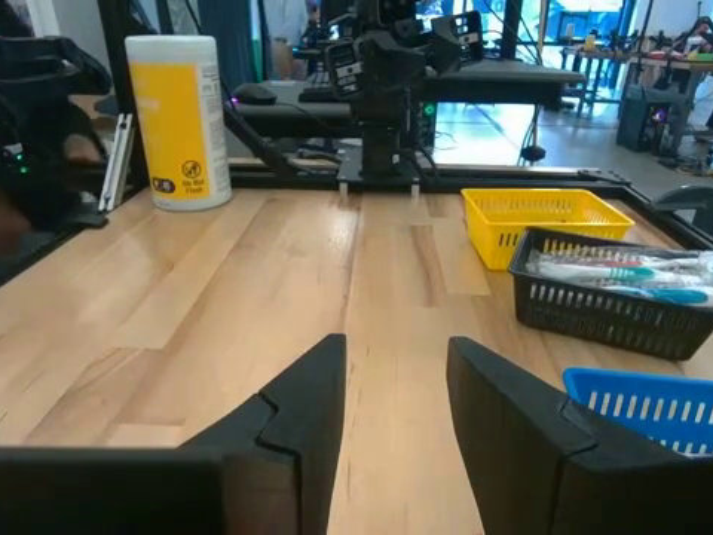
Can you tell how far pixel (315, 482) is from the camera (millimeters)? Approximately 71 mm.
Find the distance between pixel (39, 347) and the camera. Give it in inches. Looks like 14.8 in.
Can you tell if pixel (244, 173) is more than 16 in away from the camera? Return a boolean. true
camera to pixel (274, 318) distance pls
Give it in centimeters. About 41.6 cm.
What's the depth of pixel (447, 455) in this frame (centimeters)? Roughly 28.4 cm.
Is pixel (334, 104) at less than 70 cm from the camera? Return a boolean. false
